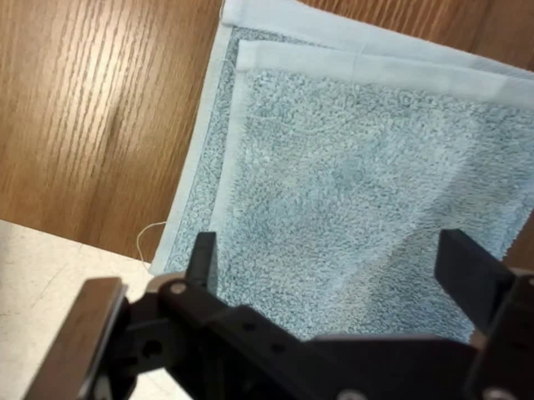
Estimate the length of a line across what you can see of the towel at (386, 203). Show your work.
Actual size ~ 17.4 cm
Opposite edges: (220, 179), (523, 223)
Size in pixels = sqrt((523 - 220)**2 + (223 - 179)**2) = 306 px
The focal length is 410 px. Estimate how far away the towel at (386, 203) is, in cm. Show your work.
Depth = focal length * actual size / size in pixels = 410 * 17.4 / 306 = 23.3 cm
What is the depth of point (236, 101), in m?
0.215
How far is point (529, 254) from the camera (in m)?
0.242
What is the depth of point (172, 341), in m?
0.106
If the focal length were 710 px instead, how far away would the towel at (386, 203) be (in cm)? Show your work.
Depth = focal length * actual size / size in pixels = 710 * 17.4 / 306 = 40.4 cm
